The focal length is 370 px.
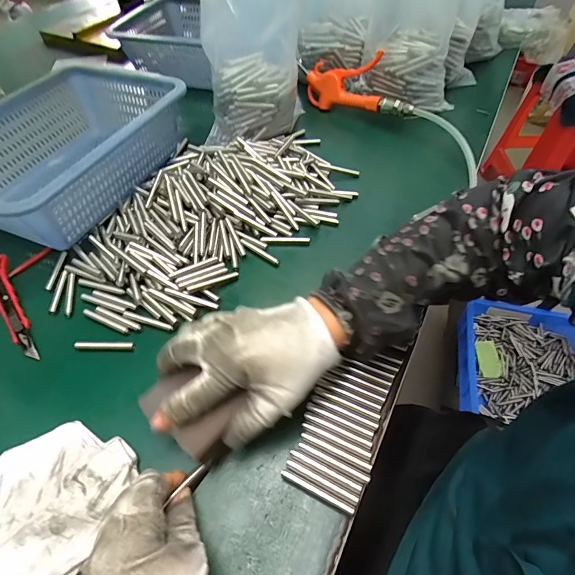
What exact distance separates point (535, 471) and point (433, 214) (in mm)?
190

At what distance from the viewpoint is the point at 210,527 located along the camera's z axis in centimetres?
27.0

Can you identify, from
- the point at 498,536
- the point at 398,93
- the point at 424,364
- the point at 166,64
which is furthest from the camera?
the point at 424,364

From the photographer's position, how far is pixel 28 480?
0.954ft

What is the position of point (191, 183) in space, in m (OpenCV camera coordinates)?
(-0.124, -0.134, 0.482)

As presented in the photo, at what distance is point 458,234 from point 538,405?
15.4 centimetres

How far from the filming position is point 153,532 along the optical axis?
22.2cm

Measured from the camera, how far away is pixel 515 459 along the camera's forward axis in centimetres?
27.6

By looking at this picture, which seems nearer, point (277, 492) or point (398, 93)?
point (277, 492)

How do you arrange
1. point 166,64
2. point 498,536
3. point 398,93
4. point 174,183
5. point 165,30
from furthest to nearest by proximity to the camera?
point 165,30 > point 166,64 > point 398,93 > point 174,183 > point 498,536

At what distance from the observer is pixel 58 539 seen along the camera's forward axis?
0.862ft

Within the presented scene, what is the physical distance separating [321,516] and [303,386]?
0.311 feet

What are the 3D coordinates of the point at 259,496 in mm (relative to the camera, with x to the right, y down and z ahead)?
(-21, 157, 280)

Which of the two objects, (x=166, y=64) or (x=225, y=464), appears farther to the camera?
(x=166, y=64)

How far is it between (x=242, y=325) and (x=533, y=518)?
0.221m

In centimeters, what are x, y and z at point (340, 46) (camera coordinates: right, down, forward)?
(9.1, -41.5, 64.1)

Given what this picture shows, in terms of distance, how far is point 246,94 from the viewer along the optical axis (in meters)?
0.532

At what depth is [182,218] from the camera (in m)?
0.456

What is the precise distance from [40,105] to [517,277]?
673 mm

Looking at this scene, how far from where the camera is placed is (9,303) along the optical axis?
1.314ft

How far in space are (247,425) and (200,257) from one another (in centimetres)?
22.1

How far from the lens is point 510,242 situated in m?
0.265
